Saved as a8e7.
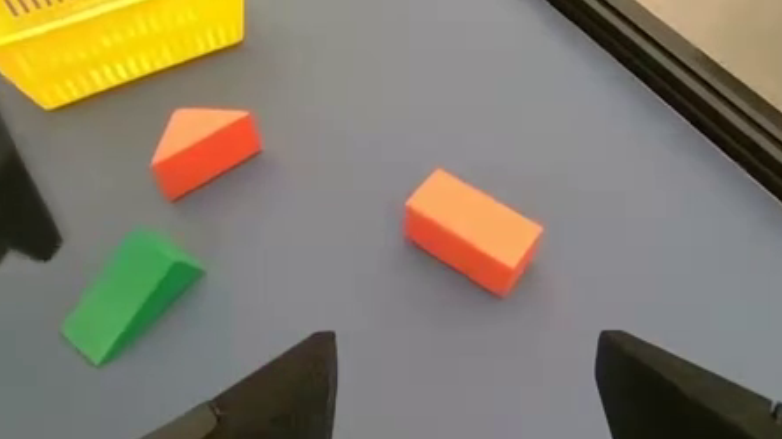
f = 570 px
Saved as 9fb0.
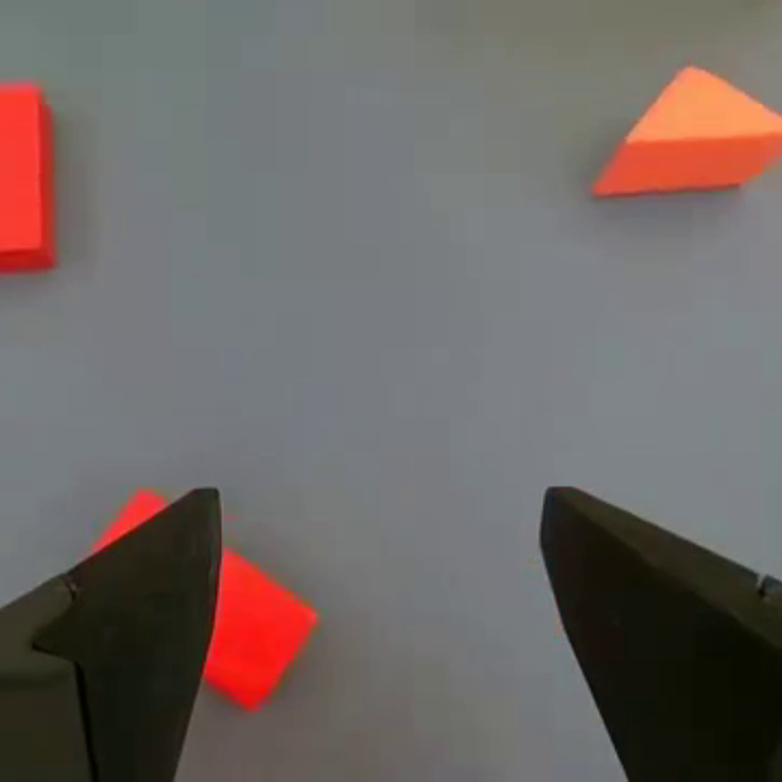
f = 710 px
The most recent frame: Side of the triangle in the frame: right.
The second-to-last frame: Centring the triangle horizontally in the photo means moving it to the right.
